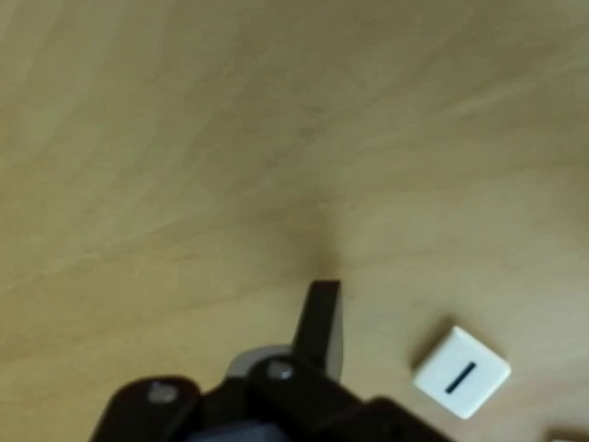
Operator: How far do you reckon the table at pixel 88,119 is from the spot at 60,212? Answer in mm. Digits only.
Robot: 25
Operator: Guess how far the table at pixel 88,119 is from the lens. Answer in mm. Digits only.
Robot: 163
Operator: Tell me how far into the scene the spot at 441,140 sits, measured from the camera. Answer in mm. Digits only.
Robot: 150
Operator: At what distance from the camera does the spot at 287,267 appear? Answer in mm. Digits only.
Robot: 165
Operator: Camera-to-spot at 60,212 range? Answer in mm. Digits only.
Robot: 171
